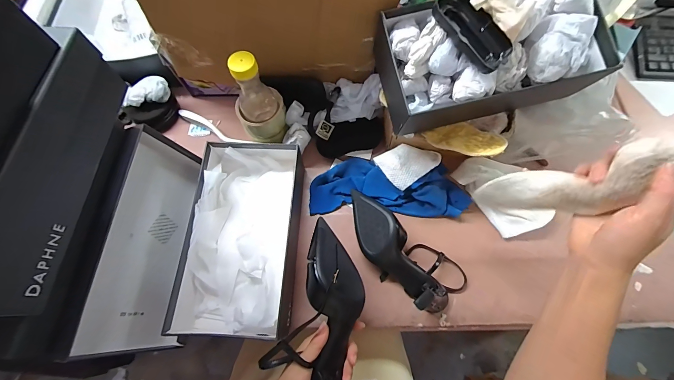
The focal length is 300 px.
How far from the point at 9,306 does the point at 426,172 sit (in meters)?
0.53

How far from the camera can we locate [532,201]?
34.7 centimetres

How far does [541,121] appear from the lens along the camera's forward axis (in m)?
0.51

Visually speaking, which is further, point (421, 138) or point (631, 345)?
point (631, 345)

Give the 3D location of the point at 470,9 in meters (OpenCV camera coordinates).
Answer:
(0.169, -0.229, 0.376)

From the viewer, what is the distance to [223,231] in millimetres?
513

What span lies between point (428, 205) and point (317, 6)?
36.2 centimetres

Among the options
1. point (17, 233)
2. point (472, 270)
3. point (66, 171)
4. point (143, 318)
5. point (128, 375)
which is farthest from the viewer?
point (128, 375)

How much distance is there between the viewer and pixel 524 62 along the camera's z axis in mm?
393

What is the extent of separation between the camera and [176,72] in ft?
1.85

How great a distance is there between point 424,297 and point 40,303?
1.419 feet

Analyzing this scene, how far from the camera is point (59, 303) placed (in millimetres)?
320

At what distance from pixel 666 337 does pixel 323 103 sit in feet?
4.73

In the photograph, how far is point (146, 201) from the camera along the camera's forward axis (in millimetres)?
443

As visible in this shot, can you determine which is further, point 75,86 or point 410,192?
point 410,192

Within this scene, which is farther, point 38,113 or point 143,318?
point 143,318

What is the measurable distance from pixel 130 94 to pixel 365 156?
453mm

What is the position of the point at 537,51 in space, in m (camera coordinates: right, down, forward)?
(0.259, -0.179, 0.382)

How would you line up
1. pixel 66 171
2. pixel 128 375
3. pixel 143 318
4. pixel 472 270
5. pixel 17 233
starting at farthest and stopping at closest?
1. pixel 128 375
2. pixel 472 270
3. pixel 143 318
4. pixel 66 171
5. pixel 17 233

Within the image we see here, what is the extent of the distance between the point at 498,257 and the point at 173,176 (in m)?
0.56

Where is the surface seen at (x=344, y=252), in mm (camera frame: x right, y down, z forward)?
(10, 87, 414)

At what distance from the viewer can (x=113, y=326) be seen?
0.38m

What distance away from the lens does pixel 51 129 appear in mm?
303
